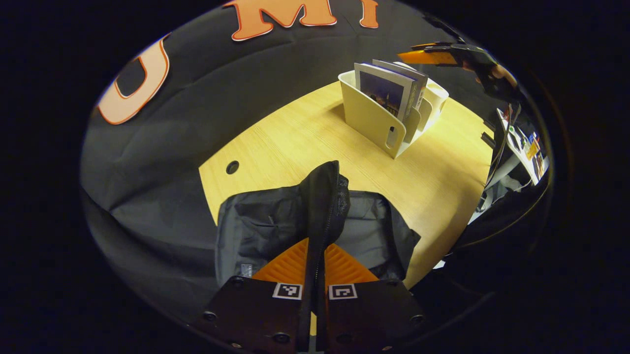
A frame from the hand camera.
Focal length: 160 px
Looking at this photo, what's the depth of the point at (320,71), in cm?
Close to 51.9 cm.

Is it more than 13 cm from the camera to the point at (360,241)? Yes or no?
Yes.

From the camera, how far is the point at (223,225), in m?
I'd estimate 0.335 m.

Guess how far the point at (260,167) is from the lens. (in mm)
I'd say 493 mm.

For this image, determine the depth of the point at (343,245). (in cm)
31.3 cm from the camera.

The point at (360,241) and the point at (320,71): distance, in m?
It comes to 0.713 m.

